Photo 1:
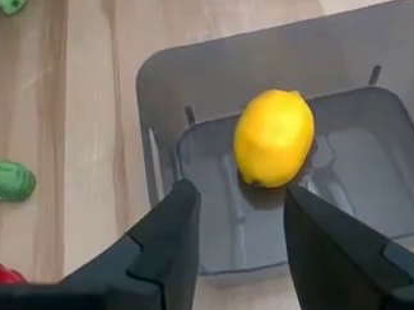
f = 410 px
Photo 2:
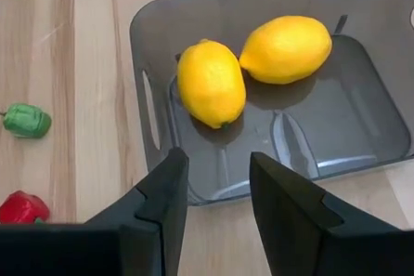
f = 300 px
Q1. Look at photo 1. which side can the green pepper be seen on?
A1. Left.

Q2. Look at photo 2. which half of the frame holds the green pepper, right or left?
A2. Left.

